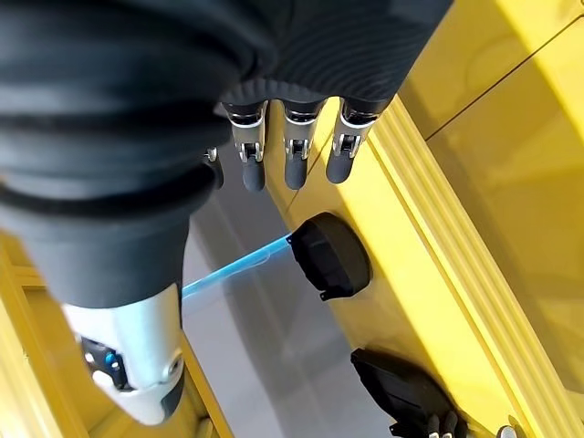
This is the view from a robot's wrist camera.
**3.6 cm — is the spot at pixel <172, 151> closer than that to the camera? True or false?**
false

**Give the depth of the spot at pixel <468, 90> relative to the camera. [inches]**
Its depth is about 18.3 in.

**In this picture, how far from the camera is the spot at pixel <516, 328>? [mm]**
Roughly 256 mm.

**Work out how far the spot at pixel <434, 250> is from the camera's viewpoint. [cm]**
It's roughly 26.1 cm from the lens.

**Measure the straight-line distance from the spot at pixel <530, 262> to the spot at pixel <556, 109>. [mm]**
Roughly 247 mm in a straight line.

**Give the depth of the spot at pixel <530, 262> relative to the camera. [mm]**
Roughly 485 mm.

